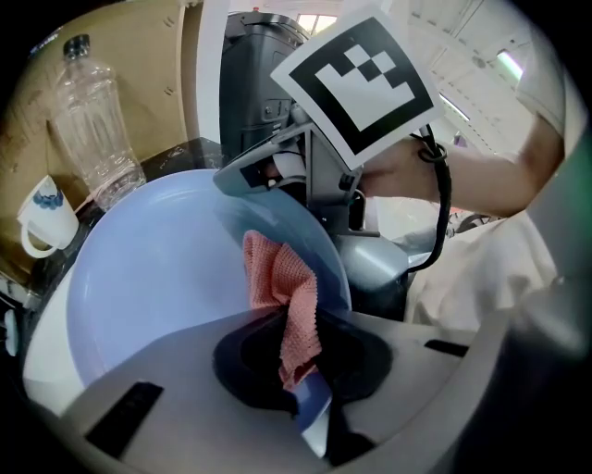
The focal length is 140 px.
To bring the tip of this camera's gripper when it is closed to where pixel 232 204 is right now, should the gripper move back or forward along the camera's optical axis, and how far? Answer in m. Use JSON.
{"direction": "forward", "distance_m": 0.049}

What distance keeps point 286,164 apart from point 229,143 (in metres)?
0.793

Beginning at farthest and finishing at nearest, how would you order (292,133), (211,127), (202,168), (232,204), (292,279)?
(211,127), (202,168), (232,204), (292,279), (292,133)

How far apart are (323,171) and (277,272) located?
0.085m

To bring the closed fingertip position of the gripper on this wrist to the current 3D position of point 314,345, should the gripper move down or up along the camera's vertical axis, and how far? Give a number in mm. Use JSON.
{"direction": "down", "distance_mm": 24}

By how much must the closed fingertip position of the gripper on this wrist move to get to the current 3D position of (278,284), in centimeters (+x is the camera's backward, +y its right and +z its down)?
(-0.3, -2.3, -1.3)

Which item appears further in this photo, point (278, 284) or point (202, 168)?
point (202, 168)

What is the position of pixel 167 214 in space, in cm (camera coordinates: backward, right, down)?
(-13.4, -15.8, -2.8)

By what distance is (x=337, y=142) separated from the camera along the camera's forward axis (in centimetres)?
6.3

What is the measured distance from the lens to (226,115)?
1.715 feet

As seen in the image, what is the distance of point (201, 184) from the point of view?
0.470 ft

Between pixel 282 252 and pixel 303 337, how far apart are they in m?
0.069

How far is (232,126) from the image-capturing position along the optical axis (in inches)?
22.51

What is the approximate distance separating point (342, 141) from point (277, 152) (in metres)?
0.045

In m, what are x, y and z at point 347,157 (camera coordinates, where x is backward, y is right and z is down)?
(-0.068, 0.027, -0.043)

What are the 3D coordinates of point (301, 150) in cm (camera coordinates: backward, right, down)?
(-8.7, 0.3, -6.0)

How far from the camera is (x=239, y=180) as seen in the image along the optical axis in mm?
113

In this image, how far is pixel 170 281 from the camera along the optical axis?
10.7 cm

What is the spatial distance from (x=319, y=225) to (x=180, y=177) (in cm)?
16.4

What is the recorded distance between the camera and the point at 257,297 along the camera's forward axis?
0.113 metres

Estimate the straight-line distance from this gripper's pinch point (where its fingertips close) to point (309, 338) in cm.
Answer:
3.0

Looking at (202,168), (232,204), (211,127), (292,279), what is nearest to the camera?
(292,279)

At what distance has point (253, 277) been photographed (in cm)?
11.6

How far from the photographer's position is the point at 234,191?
126mm

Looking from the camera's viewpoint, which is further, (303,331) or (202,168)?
(202,168)

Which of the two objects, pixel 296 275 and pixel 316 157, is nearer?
pixel 316 157

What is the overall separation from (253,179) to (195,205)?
0.318 ft
